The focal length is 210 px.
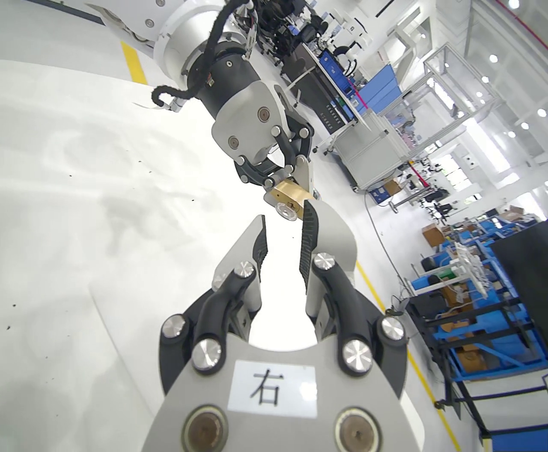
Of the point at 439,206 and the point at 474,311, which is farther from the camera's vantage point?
the point at 439,206

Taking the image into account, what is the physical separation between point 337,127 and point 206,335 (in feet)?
10.634

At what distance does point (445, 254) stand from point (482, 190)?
9.924ft

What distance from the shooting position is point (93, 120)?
312mm

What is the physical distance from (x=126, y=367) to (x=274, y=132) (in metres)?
0.280

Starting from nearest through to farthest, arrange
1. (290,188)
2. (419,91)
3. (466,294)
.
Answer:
(290,188)
(466,294)
(419,91)

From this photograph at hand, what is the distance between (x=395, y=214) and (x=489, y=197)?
10.459 feet

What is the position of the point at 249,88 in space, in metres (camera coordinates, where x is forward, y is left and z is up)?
(0.161, 0.021, 0.101)

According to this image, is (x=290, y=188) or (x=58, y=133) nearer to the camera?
(x=290, y=188)

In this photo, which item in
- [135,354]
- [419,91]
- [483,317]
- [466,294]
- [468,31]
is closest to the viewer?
[135,354]

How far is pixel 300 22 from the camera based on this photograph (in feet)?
12.894

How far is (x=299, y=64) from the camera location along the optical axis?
3.487 metres

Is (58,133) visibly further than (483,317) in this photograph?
No

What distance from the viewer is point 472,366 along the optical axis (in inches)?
74.49

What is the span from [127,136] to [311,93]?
10.757ft

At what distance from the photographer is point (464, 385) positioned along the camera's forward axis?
6.178 ft

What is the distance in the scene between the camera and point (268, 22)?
3692 millimetres

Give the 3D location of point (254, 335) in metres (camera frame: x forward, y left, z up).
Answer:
(0.305, 0.031, -0.182)

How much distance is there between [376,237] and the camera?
2.843 meters

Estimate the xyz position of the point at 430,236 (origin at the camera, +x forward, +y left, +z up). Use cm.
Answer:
(487.6, -380.0, -53.2)

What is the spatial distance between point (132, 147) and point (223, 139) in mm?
247

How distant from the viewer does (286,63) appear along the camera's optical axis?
3.683 metres

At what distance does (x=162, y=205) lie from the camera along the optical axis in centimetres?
31.9
